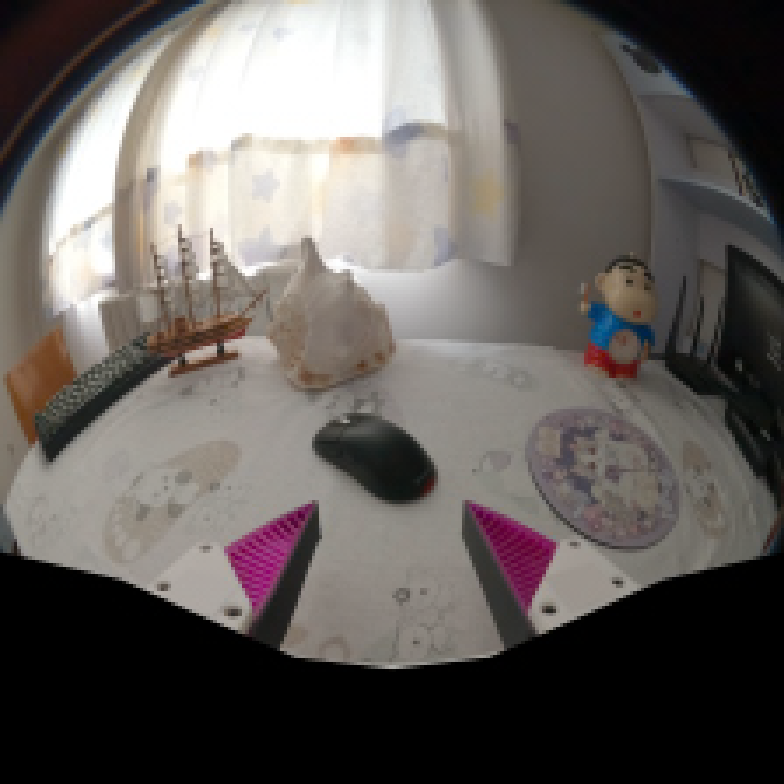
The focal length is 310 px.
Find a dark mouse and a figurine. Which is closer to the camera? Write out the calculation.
Dark mouse: at (372, 449), depth ≈ 26.4 cm
Figurine: at (621, 337), depth ≈ 40.7 cm
Compare the depths: 26.4 < 40.7
Answer: dark mouse
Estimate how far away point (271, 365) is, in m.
0.45
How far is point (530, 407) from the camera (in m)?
0.37
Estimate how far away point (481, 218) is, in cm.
59.1
